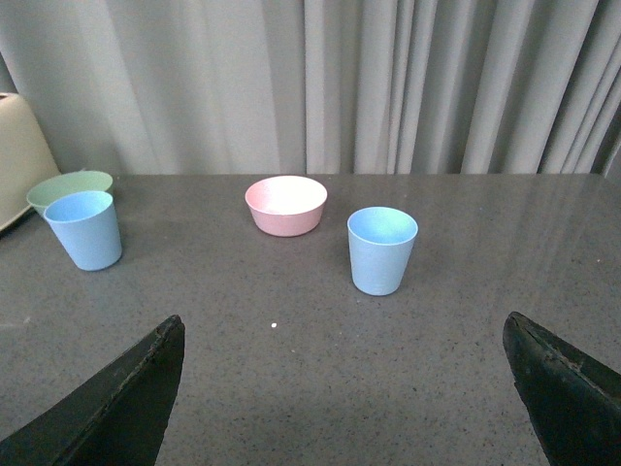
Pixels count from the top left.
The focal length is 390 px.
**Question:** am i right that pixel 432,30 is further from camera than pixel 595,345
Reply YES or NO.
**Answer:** YES

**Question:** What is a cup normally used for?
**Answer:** holding drinks

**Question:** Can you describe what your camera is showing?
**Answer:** Two light blue cups, a pink bowl, a green bowl and part of a cream-colored object sit on a dark speckled surface in front of a pale curtain, with black gripper fingers at the lower corners.

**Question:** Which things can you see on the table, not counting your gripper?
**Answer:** two blue cups, a pink bowl, a green bowl, a cream object

